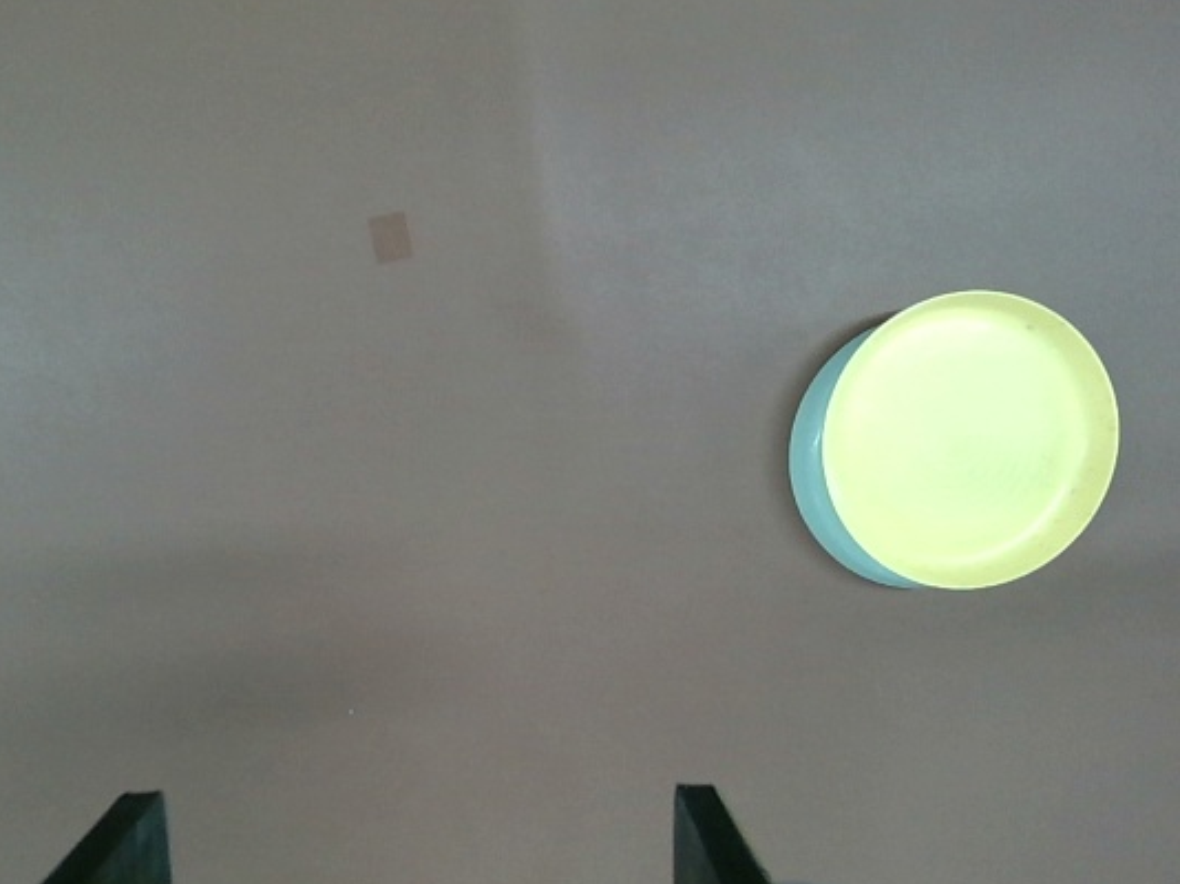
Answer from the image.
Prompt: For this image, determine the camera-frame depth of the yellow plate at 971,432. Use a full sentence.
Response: The estimated depth of the yellow plate at 971,432 from the camera is 0.538 m.

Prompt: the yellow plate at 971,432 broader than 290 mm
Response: No

